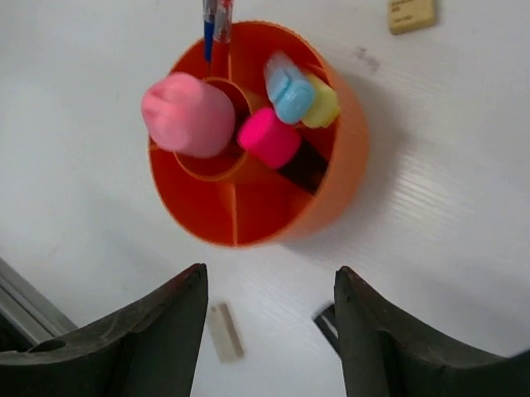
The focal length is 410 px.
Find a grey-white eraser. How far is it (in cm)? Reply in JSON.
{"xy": [222, 328], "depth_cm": 37.4}
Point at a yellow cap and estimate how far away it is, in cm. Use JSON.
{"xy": [325, 108], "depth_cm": 21.4}
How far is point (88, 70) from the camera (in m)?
0.46
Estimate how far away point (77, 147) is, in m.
0.47
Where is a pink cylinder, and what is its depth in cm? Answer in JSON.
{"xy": [188, 113], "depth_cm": 20.5}
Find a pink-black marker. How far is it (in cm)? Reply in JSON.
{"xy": [266, 137], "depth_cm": 21.5}
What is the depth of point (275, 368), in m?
0.36
